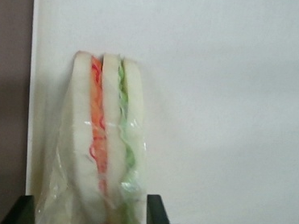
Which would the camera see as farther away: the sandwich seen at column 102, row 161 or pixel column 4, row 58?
Pixel column 4, row 58 lies farther out.
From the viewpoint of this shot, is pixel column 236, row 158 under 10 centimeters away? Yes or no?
No.
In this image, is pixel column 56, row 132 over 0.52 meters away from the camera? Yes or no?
No.
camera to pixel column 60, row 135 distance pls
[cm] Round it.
That's 19 centimeters.
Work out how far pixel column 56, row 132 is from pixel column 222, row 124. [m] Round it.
0.14 meters
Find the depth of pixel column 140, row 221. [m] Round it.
The camera is 0.18 meters from pixel column 140, row 221.
